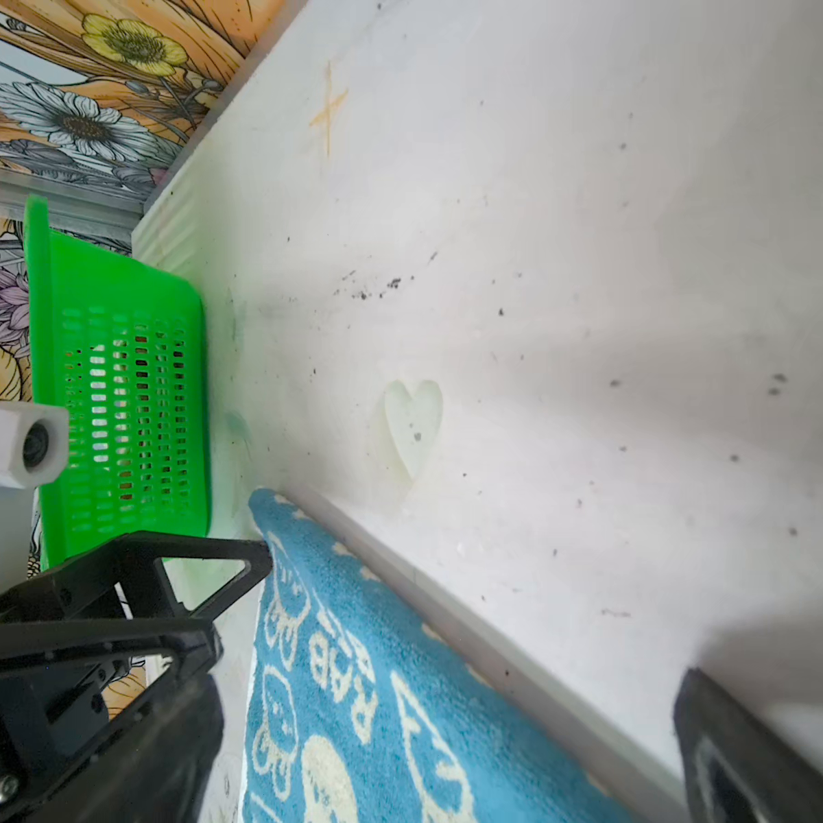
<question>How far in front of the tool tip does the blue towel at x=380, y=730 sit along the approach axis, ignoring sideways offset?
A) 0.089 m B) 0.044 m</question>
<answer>B</answer>
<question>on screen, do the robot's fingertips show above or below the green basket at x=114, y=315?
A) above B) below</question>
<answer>B</answer>
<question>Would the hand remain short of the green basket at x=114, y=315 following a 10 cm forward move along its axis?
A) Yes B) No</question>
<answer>A</answer>
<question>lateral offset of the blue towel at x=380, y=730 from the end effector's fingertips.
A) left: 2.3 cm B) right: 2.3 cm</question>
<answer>A</answer>
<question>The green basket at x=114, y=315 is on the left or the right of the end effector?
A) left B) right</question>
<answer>A</answer>
